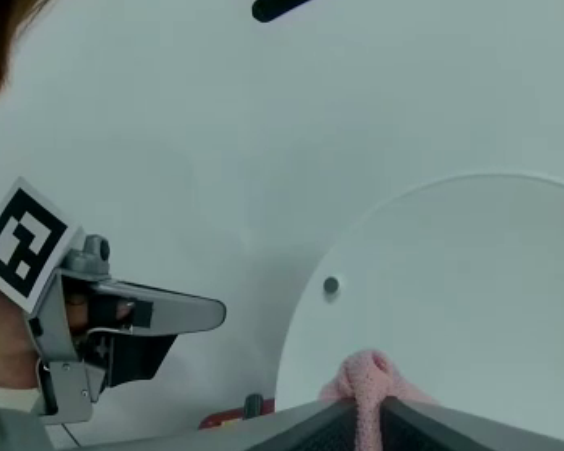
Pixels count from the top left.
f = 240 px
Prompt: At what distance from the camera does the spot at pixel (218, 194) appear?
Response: about 30.2 in

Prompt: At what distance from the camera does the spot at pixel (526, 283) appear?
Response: about 4.3 in

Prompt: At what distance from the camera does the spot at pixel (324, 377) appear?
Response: about 7.6 in

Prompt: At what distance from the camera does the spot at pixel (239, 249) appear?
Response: about 31.1 in

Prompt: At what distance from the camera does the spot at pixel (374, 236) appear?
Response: about 7.9 in

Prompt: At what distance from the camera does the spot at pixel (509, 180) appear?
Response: about 5.2 in

